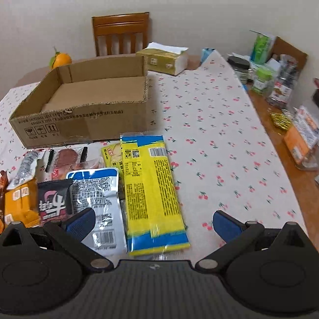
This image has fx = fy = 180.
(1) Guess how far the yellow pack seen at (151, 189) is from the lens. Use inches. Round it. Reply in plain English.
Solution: Measured from the camera, the yellow pack seen at (151, 189) is 9 inches away.
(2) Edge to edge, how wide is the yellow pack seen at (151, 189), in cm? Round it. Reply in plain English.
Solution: The yellow pack seen at (151, 189) is roughly 6 centimetres across.
